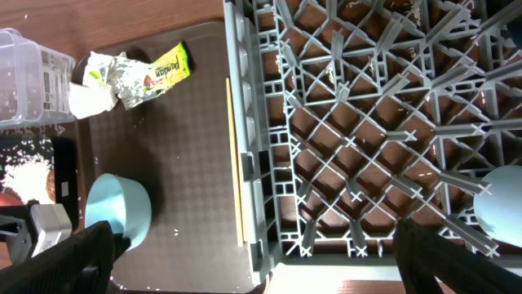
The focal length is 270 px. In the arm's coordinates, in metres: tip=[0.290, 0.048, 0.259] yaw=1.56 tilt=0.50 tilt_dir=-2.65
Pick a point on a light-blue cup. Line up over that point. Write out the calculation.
Light-blue cup: at (118, 201)
Going straight down, the gripper lands at: (310, 172)
Offset right in the image ≈ -0.271 m
Offset up in the image ≈ -0.046 m
Image right, in the arm's axes = (cos(yaw), sin(yaw)) = (cos(1.56), sin(1.56)) = (0.011, 1.000)
Image up, in the arm's axes = (-sin(yaw), cos(yaw)) = (-1.000, 0.011)
Move = offset right × image right + offset up × image up = -0.271 × (0.011, 1.000) + (-0.046) × (-1.000, 0.011) = (0.043, -0.272) m
New position = tip + move = (0.290, 0.048) + (0.043, -0.272) = (0.333, -0.224) m
Length of the move = √(0.043² + (-0.272)²) = 0.275 m
Lined up to begin with (within 0.02 m)? 0.275 ≥ 0.02, so no
